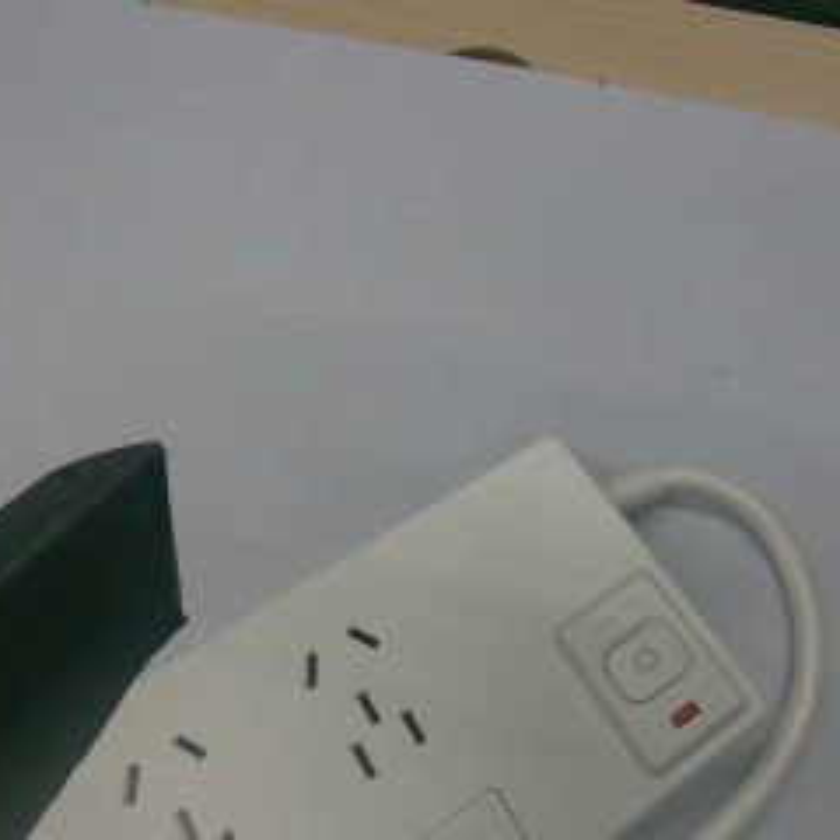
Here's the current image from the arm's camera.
Q1. Taking the power strip as the fixed target, in which direction, right or left, must the power button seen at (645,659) travel within the frame?
(a) left (b) right
A1. a

Q2. I'm curious, is the power button wider than 0.026 m?
(a) Yes (b) No
A2. b

